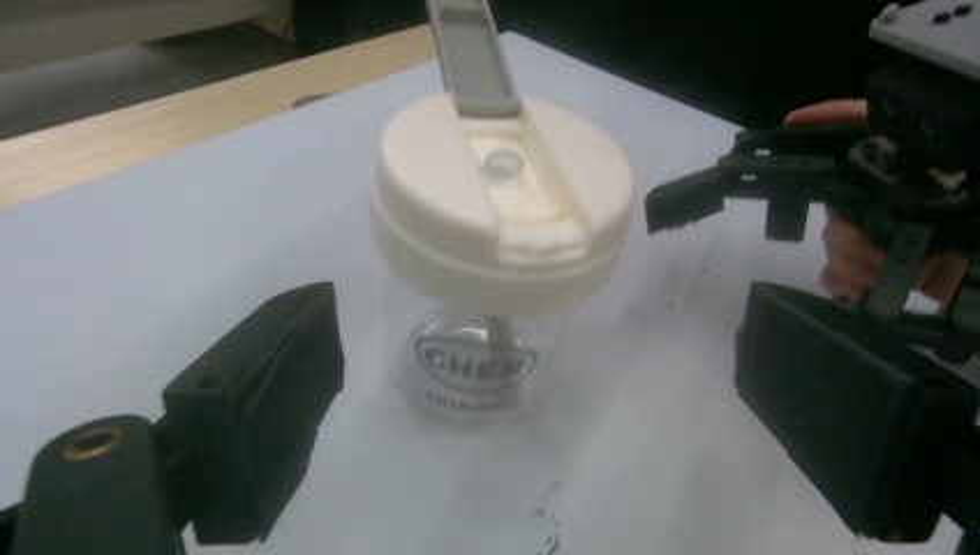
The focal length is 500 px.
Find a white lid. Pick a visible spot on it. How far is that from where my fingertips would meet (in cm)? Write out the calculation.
Where the fingertips would meet: pixel (533, 311), depth: about 11.4 cm
White lid: pixel (502, 204), depth: about 13.8 cm
Ahead = object depth - fingertip depth = 13.8 - 11.4 = 2.4 cm
Right of the fingertips: about -0.6 cm
Down from the fingertips: about -2.8 cm
Straight-line distance = sqrt(ahead^2 + right^2 + down^2) = sqrt(2.4^2 + (-0.6)^2 + (-2.8)^2) = 3.7 cm
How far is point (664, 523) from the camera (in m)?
0.197
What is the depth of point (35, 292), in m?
0.224
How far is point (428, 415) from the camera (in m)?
0.213
